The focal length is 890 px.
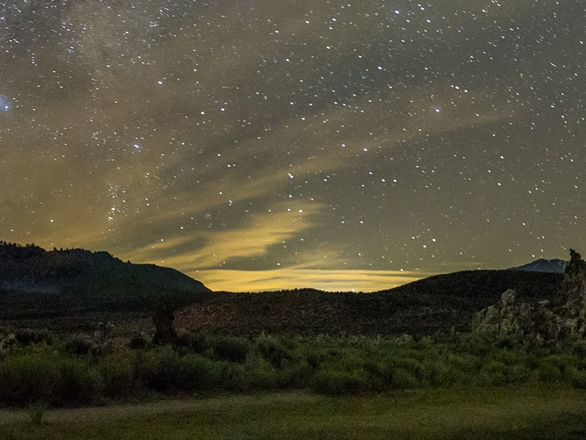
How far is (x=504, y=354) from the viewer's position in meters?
29.7

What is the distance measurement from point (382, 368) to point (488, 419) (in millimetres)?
6849

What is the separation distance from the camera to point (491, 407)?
19.0 metres

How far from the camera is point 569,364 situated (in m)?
27.3

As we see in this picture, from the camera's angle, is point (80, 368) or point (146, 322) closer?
point (80, 368)

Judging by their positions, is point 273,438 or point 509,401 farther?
point 509,401

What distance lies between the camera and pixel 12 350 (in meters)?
23.8

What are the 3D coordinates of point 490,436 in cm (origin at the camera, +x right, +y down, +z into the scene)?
(327, 358, 1463)

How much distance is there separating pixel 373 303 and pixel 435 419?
205 feet

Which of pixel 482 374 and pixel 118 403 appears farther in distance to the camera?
pixel 482 374

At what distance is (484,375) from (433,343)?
1163cm

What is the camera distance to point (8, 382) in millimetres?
17999

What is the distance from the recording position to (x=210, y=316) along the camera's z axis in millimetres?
79555

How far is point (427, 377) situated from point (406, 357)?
268cm

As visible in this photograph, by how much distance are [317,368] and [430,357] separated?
15.9 ft

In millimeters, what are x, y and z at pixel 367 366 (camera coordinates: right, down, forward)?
(2077, 4048, 24644)

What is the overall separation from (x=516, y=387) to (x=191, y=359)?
8633 mm

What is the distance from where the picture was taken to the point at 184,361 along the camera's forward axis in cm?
2168

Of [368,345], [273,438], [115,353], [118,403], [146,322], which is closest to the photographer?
[273,438]

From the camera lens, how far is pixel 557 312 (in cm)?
3785

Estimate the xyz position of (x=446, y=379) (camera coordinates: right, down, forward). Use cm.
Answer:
(421, 435, 2427)

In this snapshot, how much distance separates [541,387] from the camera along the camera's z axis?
23.8 m

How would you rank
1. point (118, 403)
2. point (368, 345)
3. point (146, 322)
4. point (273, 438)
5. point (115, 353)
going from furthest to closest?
1. point (146, 322)
2. point (368, 345)
3. point (115, 353)
4. point (118, 403)
5. point (273, 438)
